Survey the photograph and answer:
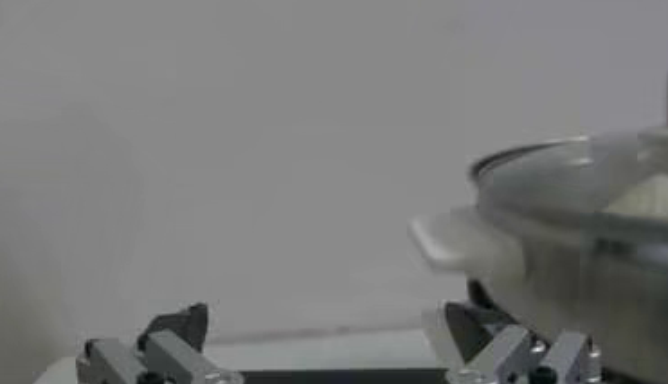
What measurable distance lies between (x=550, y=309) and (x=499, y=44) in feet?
1.33

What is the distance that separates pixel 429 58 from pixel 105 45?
1.108 ft

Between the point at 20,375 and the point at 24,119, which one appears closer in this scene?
the point at 24,119

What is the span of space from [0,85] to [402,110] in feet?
1.40

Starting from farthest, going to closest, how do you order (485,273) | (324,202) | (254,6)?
(324,202)
(254,6)
(485,273)

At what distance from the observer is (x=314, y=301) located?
0.66 meters

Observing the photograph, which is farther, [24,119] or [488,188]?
[24,119]

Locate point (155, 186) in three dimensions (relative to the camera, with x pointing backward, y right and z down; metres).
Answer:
(-0.630, -0.194, -0.006)

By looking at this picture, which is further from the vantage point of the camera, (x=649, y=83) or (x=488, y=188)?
(x=649, y=83)

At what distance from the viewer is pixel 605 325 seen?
0.825 ft

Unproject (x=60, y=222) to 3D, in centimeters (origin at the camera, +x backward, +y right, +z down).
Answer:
(-63.1, -30.1, 3.4)

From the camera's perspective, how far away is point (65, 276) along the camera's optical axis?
0.64 m

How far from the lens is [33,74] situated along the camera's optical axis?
23.65 inches

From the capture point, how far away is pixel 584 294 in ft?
0.84

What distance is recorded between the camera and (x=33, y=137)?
0.61m

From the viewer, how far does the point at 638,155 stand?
1.463ft

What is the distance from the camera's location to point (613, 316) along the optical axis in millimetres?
248

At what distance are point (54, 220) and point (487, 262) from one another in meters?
0.51

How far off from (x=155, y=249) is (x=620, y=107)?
0.52m

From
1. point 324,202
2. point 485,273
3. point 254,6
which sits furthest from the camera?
point 324,202

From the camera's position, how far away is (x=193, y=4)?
1.942 ft

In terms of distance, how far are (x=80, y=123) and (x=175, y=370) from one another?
515 millimetres

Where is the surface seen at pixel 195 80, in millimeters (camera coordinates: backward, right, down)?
(-610, -146, -117)
